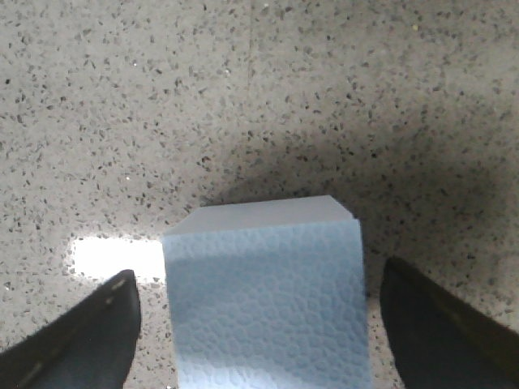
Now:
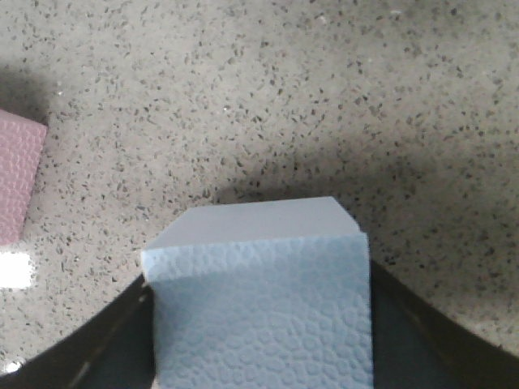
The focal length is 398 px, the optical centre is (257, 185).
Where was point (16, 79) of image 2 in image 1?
out of view
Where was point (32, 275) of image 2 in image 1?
out of view
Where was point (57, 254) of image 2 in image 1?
out of view
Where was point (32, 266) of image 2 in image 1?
out of view
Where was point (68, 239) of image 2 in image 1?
out of view
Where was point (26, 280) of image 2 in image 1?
out of view
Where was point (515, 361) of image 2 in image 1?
on the gripper
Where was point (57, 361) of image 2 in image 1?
on the gripper
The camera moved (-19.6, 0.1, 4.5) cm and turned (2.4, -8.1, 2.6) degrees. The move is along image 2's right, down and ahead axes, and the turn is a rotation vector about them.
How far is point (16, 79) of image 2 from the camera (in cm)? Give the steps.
Match in image 1: out of view, so can't triangulate
Depth ~ 19.5 cm
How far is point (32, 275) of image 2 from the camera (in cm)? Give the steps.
Match in image 1: out of view, so can't triangulate
Depth ~ 19.9 cm
